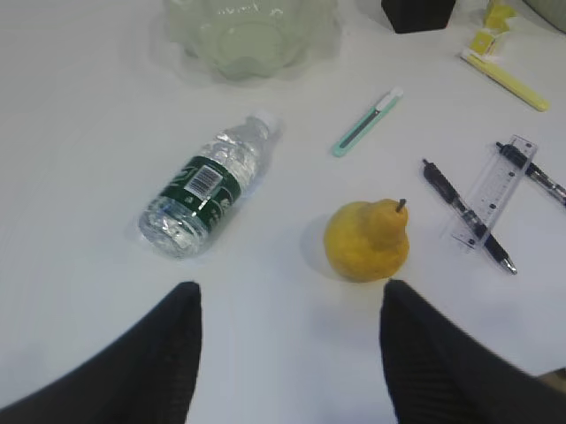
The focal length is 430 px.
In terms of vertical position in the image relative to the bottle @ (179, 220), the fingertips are further down.
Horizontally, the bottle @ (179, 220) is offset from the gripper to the left.
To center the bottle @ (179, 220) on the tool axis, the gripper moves 9.4 centimeters left and 8.0 centimeters down.
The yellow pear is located 24.8 centimeters from the end effector's fingertips.
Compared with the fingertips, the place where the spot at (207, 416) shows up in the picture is lower.
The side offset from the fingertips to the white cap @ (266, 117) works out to 2.3 centimeters left.
